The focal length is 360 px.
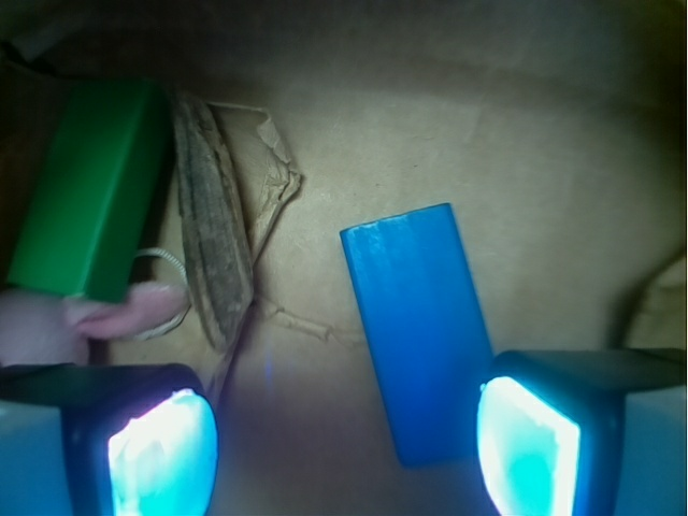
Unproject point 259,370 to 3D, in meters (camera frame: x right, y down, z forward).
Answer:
(-0.020, 0.031, 0.104)

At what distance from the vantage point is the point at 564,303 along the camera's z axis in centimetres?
9.5

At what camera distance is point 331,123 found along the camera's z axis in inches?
4.16

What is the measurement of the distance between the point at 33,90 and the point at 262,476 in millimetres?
149

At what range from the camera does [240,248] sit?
0.092 metres

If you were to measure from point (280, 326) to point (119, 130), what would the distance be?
0.228ft

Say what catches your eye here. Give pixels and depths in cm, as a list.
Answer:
- green block (92, 187): 9.0 cm
- blue block (419, 331): 8.6 cm

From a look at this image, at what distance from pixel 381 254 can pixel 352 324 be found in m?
0.025

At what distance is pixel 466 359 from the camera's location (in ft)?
0.278

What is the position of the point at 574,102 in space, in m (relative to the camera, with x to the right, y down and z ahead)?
(0.069, -0.045, 0.093)

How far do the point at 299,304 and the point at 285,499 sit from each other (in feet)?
0.188

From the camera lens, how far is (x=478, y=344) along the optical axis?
0.278 ft

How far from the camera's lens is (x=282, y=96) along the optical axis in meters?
0.106

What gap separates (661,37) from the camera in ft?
0.246

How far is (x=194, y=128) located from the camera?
9.0cm
